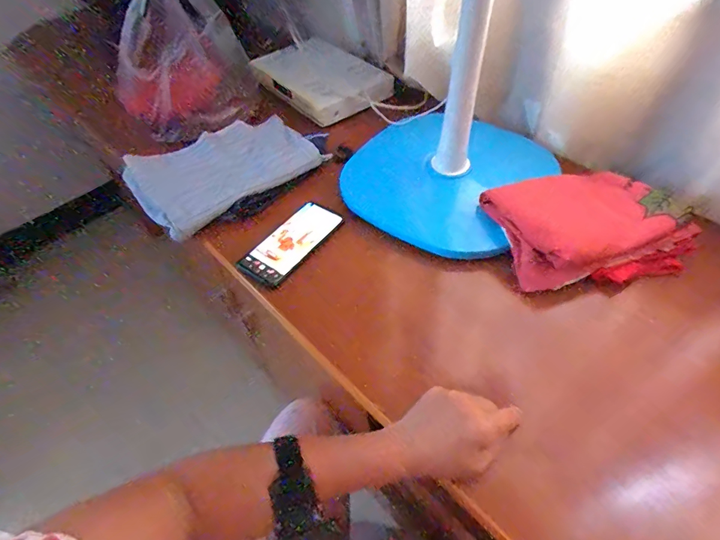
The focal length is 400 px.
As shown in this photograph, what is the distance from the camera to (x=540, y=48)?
650mm

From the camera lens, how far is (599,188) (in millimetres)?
556

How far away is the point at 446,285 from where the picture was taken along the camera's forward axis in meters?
0.966

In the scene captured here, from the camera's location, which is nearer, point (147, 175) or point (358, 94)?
point (147, 175)

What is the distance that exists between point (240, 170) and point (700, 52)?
2.176ft

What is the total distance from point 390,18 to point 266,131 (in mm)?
326

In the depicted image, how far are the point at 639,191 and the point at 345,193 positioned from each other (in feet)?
1.356

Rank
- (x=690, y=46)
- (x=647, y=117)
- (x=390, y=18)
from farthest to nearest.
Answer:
(x=390, y=18), (x=647, y=117), (x=690, y=46)

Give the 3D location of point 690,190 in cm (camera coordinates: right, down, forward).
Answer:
(46.1, -11.1, 56.4)

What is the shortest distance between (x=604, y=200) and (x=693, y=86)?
181 mm

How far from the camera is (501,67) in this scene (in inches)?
26.88

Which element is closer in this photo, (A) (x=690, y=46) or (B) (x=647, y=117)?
(A) (x=690, y=46)

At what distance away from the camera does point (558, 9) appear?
60.6 centimetres

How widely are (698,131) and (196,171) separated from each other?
29.17 inches

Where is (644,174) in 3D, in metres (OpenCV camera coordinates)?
(0.428, -0.143, 0.607)

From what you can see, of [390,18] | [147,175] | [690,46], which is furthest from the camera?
[390,18]

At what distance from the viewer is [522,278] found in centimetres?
51.2

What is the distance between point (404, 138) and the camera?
657 mm

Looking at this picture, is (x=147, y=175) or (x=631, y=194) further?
(x=147, y=175)

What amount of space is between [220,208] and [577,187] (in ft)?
1.700

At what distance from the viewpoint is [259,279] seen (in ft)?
1.791

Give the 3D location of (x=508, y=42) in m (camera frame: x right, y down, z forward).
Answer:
(0.238, -0.366, 0.649)

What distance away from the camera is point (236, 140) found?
0.702 m
